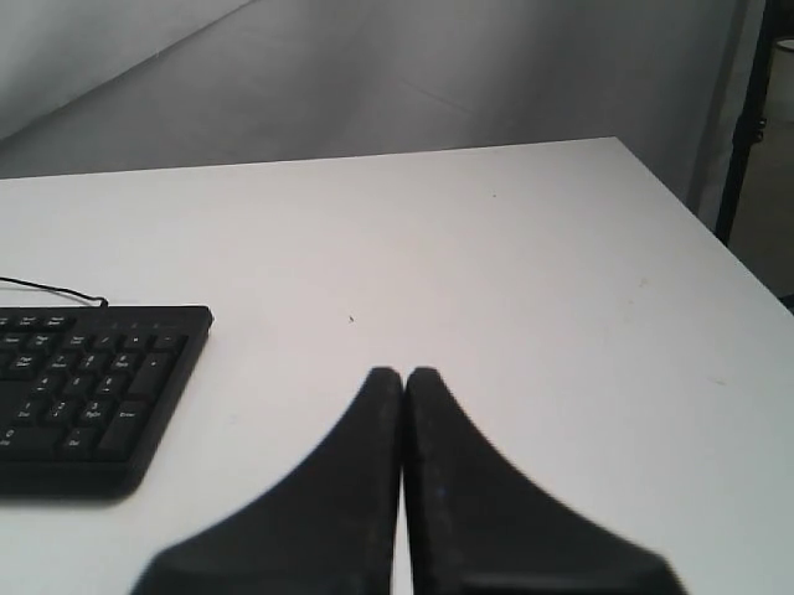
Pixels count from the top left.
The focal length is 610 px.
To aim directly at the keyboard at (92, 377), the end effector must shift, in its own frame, down.
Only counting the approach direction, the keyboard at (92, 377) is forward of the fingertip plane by 21.2 cm.
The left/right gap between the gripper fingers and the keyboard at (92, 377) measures 17.3 cm to the left.
